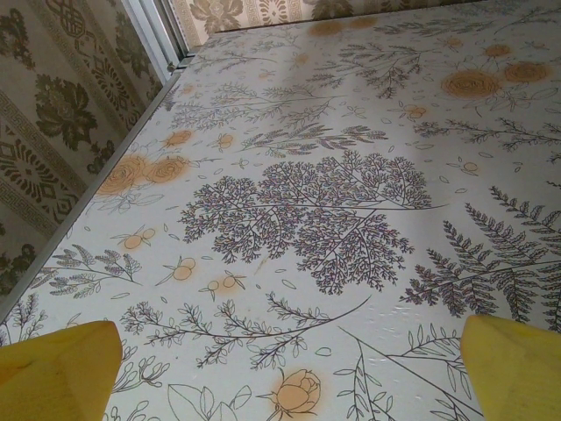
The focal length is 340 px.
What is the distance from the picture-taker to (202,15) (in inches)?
16.87

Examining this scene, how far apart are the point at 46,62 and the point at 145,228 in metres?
0.207

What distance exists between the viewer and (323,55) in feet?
1.094

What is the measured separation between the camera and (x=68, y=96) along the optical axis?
32.7 cm

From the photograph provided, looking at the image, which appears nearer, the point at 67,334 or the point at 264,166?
the point at 67,334

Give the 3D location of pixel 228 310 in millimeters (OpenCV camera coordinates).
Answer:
(-28, 51, 175)

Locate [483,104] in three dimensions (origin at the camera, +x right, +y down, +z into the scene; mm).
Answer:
(142, -75, 240)

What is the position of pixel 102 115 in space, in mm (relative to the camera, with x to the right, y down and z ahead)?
(-197, -104, 369)

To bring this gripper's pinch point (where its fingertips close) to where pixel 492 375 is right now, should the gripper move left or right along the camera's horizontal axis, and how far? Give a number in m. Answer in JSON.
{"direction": "right", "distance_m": 0.048}

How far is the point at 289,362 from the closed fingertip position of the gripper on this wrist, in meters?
0.067

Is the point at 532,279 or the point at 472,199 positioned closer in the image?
the point at 532,279

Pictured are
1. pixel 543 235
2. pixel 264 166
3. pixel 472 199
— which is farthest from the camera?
pixel 264 166

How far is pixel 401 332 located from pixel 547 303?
0.065m

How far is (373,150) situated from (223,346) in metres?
0.155

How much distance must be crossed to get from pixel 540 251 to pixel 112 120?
40.3 cm

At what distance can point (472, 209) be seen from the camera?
7.31 inches

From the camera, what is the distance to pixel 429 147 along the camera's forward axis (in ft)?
0.732

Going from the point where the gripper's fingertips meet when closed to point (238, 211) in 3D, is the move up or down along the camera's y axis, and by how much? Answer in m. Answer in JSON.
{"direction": "up", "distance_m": 0.034}

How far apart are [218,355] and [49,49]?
318mm

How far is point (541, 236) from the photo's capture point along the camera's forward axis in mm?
168

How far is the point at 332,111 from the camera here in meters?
0.270

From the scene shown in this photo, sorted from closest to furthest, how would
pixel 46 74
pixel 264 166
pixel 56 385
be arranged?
pixel 56 385 < pixel 264 166 < pixel 46 74

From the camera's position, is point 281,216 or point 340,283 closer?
point 340,283

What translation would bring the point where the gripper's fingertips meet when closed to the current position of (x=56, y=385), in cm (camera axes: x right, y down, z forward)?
(-4.9, 0.2, -2.3)

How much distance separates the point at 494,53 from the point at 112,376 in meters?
0.339

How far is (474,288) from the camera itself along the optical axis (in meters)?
0.158

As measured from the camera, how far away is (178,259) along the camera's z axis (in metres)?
0.202
